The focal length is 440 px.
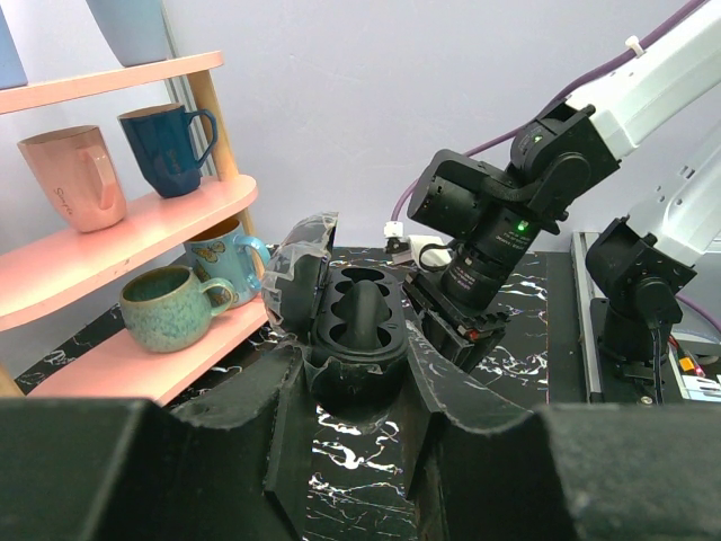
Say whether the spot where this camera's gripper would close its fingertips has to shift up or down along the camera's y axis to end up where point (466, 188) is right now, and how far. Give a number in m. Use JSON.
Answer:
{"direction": "up", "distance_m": 0.094}

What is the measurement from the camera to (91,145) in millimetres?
476

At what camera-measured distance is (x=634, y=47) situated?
0.337 m

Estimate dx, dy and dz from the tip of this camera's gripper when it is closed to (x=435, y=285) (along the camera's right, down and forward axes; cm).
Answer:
(7.6, -0.8, 29.4)

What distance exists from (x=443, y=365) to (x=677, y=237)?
39.9cm

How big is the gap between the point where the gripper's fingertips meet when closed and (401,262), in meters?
0.364

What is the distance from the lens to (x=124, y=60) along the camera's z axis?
50.5 cm

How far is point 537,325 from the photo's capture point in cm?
56.9

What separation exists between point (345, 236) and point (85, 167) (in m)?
0.479

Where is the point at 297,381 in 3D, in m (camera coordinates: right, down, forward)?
(-0.013, 0.022, 0.092)

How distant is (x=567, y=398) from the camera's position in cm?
46.3

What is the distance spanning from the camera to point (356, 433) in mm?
458

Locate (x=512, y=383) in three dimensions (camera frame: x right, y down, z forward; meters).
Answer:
(0.167, 0.122, 0.488)

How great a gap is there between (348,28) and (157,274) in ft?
1.574

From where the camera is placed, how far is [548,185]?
0.351 m

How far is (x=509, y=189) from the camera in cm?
37.4

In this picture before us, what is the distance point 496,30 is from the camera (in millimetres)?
637

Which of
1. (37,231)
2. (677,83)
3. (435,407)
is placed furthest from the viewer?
(37,231)

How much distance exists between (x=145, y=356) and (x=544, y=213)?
0.508 meters

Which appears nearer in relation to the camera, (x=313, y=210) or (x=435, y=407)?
(x=435, y=407)

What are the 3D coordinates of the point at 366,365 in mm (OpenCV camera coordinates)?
(1, 20, 98)

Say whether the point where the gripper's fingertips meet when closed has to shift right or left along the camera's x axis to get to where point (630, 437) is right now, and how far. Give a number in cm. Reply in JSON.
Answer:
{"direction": "right", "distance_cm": 2.2}

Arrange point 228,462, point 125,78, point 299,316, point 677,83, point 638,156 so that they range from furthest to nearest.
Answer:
point 638,156 → point 125,78 → point 677,83 → point 299,316 → point 228,462

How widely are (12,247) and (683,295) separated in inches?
35.91

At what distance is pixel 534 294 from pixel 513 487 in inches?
25.02

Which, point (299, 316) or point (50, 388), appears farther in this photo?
point (50, 388)

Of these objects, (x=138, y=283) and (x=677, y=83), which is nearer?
(x=677, y=83)
